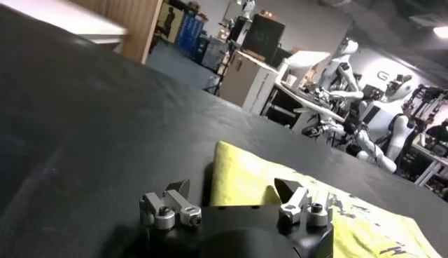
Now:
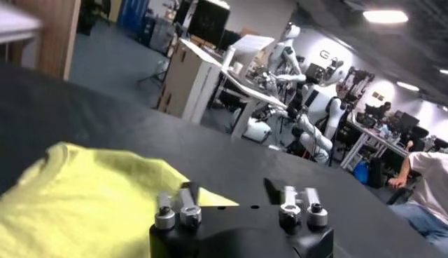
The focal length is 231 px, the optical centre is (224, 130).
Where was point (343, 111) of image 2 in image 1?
[410, 130]
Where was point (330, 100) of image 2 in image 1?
[394, 117]
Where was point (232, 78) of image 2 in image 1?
[285, 89]
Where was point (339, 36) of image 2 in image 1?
[401, 56]
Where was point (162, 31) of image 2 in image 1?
[215, 50]
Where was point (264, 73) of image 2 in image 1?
[316, 89]
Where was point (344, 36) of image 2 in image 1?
[406, 56]
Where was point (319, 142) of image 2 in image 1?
[380, 162]
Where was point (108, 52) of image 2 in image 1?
[166, 67]
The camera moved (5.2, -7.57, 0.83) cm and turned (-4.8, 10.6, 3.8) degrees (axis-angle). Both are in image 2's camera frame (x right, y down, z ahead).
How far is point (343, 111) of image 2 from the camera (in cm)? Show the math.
Match in image 1: (410, 130)
Lens distortion: small
With the camera's turn undone = (410, 130) rotated by (4.8, -10.6, -3.8) degrees = (348, 102)
Disparity in y = 102 - 111 = -9 px, too small to triangulate
Depth by eye ≈ 184.8 cm
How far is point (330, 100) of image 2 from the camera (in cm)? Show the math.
Match in image 1: (394, 117)
Lens distortion: small
With the camera's turn undone = (394, 117) rotated by (4.8, -10.6, -3.8) degrees = (335, 91)
Disparity in y = 91 - 100 = -9 px, too small to triangulate
Depth by eye ≈ 193.9 cm
